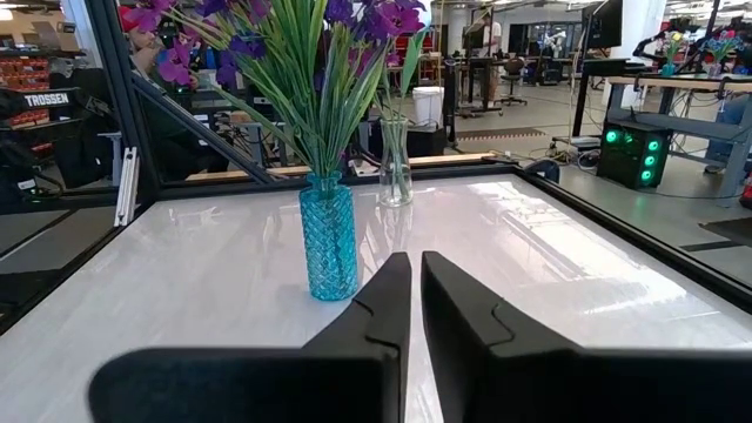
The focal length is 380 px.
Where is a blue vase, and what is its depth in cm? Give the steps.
Position in the image: (327, 197)
Opposite edges: (304, 239), (353, 234)
Size in pixels = √((353 - 304)² + (239 - 234)²) = 49 px
Real size ≈ 5.1 cm
Depth = focal length × real size / size in pixels = 380 × 5.1 / 49 = 39.6 cm
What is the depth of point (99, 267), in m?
0.478
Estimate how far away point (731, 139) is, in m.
2.598
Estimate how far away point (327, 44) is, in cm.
32.3
